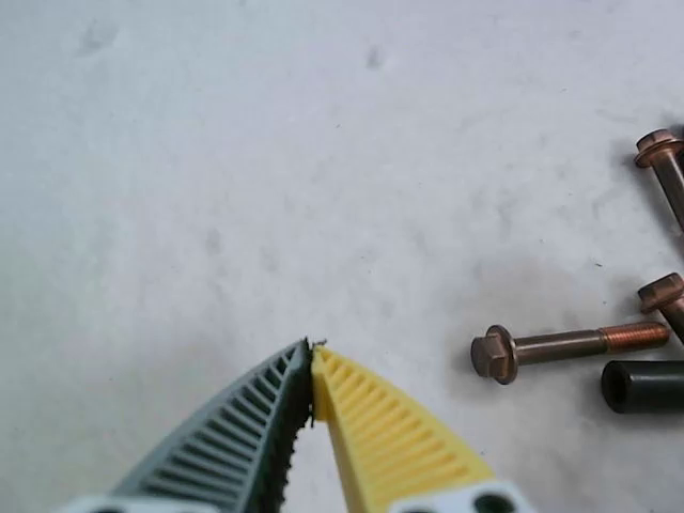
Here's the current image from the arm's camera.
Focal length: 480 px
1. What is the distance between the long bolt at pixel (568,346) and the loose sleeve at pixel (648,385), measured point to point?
2.7 cm or so.
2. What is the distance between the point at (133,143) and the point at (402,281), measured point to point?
15.7 cm or so.
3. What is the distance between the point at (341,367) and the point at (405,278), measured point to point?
8.6 cm or so.
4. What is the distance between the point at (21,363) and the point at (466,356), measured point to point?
18.2 cm or so.
